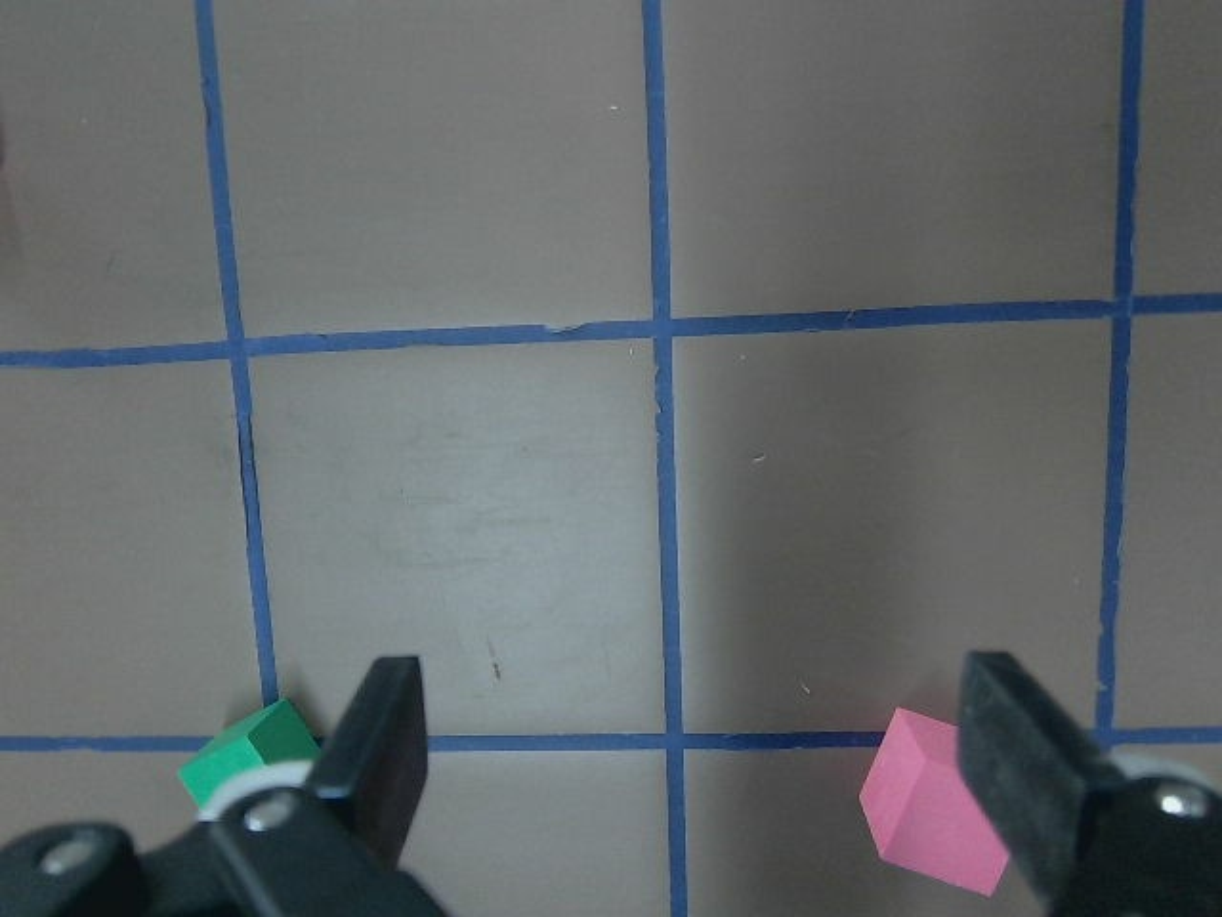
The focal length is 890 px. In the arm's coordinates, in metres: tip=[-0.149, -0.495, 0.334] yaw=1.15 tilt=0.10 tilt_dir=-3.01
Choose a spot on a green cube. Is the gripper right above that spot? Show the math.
Green cube: at (273, 734)
Spot straight below the gripper: (693, 450)
Error right in the image ≈ -0.240 m
Error up in the image ≈ -0.158 m
Image right, in the arm's axes = (cos(yaw), sin(yaw)) = (cos(1.15), sin(1.15)) = (0.408, 0.913)
Image up, in the arm's axes = (-sin(yaw), cos(yaw)) = (-0.913, 0.408)
Move = error right × image right + error up × image up = -0.240 × (0.408, 0.913) + (-0.158) × (-0.913, 0.408) = (0.046, -0.284) m
New position = tip + move = (-0.149, -0.495) + (0.046, -0.284) = (-0.103, -0.779) m
Length of the move = √(0.046² + (-0.284)²) = 0.288 m
Lined up (within 0.02 m)? 0.288 ≥ 0.02, so no
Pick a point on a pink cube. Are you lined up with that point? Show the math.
Pink cube: at (930, 830)
Spot straight below the gripper: (693, 450)
Error right in the image ≈ 0.117 m
Error up in the image ≈ -0.189 m
Image right, in the arm's axes = (cos(yaw), sin(yaw)) = (cos(1.15), sin(1.15)) = (0.408, 0.913)
Image up, in the arm's axes = (-sin(yaw), cos(yaw)) = (-0.913, 0.408)
Move = error right × image right + error up × image up = 0.117 × (0.408, 0.913) + (-0.189) × (-0.913, 0.408) = (0.220, 0.030) m
New position = tip + move = (-0.149, -0.495) + (0.220, 0.030) = (0.071, -0.465) m
Length of the move = √(0.220² + 0.030²) = 0.222 m
Lined up (within 0.02 m)? 0.222 ≥ 0.02, so no
